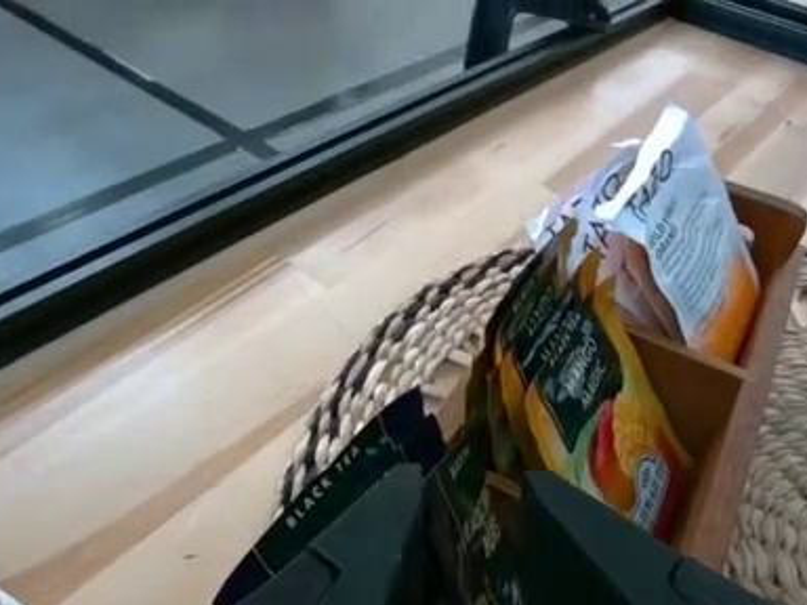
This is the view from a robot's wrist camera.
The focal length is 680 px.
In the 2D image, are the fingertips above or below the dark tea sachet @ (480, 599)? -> Above
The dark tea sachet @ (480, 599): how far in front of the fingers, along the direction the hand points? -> 0.4 in
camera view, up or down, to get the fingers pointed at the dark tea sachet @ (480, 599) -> Down
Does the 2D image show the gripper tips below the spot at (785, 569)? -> No
